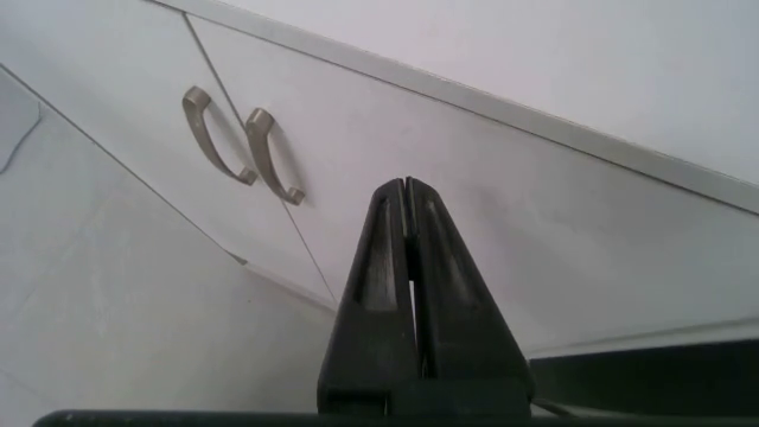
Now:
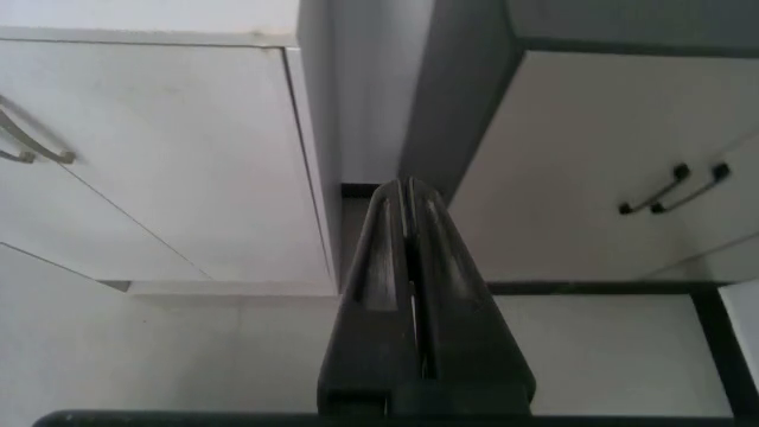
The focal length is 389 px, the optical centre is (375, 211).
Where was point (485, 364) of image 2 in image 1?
on the gripper
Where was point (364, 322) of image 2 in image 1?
on the gripper
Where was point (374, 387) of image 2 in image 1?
on the gripper
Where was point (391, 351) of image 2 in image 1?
on the gripper
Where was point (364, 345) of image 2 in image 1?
on the gripper
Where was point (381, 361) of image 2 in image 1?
on the gripper
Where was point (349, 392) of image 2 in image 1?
on the gripper
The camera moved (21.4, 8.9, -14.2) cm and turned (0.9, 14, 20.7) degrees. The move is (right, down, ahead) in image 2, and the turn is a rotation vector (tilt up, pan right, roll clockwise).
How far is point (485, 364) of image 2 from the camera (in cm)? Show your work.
In image 1: it moves with the camera, so can't triangulate
Estimated depth ≈ 7.0 cm
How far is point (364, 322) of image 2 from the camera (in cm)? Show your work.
In image 1: it moves with the camera, so can't triangulate
Estimated depth ≈ 7.8 cm
